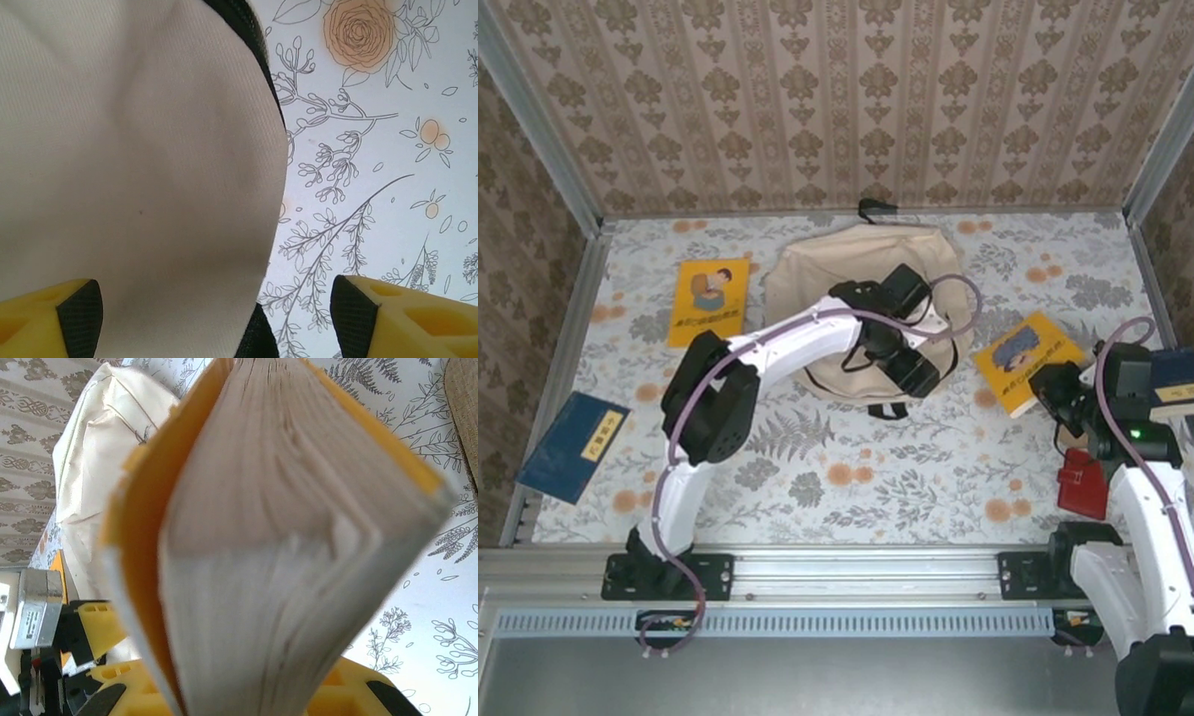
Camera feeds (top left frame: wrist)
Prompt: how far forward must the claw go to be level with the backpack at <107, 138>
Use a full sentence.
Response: Moving straight along its axis, the tool tip reaches the level of the backpack at <107, 138> after 5.7 cm.

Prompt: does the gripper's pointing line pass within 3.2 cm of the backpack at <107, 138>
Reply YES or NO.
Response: NO

